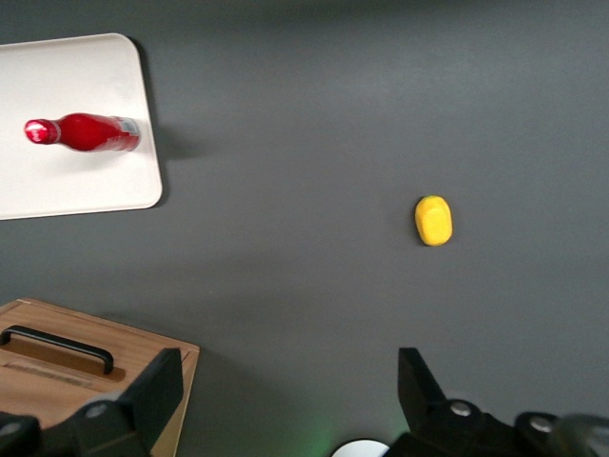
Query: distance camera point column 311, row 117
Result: 56.2 centimetres
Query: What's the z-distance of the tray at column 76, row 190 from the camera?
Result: 60.5 centimetres
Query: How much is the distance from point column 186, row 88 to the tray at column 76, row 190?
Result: 25.4 centimetres
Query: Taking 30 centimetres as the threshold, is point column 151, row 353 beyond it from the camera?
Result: yep
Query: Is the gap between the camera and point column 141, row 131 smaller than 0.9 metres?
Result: yep
